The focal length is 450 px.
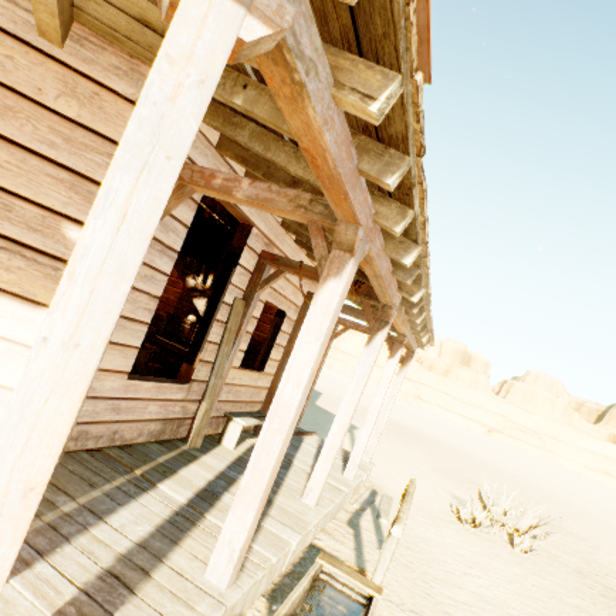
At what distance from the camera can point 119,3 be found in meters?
2.22

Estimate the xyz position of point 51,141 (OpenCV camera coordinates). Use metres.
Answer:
(-1.49, -0.97, 2.51)

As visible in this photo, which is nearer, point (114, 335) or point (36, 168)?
point (36, 168)

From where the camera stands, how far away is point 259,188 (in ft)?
11.5

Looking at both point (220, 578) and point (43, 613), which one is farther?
point (220, 578)

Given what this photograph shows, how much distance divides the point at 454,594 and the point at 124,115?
21.5 feet

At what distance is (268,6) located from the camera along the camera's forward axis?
4.39ft

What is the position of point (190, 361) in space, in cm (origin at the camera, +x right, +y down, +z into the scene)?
(-153, 70, 571)

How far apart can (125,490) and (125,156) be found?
3.43 meters

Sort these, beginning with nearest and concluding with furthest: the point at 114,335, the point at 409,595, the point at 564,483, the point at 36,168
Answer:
1. the point at 36,168
2. the point at 114,335
3. the point at 409,595
4. the point at 564,483

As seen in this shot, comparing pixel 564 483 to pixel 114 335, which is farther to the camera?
pixel 564 483

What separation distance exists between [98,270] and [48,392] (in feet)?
1.17

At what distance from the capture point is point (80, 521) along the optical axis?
9.77ft

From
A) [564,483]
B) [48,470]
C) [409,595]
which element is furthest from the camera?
[564,483]

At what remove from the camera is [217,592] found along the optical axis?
291 cm

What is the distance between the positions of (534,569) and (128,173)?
409 inches

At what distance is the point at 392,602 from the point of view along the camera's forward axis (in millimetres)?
4919

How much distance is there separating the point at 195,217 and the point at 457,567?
6.39 metres

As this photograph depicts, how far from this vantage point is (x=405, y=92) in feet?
6.59

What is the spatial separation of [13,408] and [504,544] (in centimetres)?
1104

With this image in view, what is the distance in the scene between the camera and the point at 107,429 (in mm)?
4400

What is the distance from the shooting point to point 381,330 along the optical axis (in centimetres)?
566

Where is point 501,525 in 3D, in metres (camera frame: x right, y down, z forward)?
(4.00, 4.60, 9.97)
